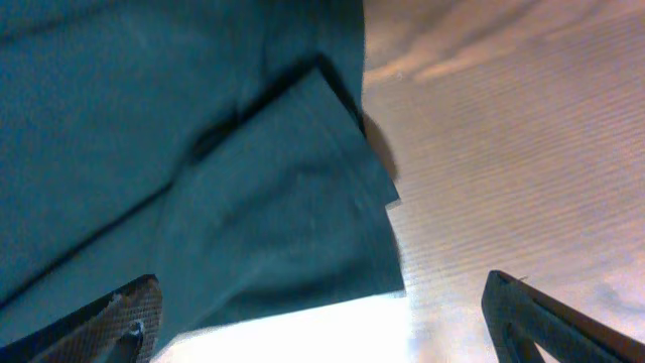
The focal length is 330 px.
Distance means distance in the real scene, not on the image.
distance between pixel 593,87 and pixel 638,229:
0.107m
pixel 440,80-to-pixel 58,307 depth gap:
0.037m
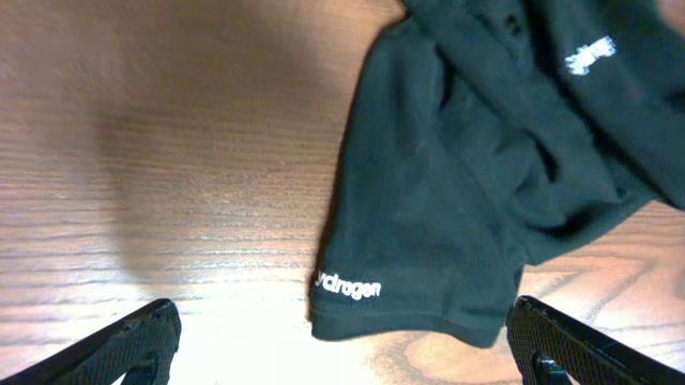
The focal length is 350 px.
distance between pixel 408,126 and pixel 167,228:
0.143m
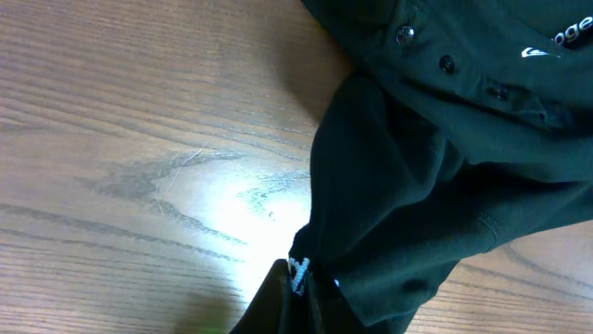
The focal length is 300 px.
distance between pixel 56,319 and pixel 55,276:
0.038m
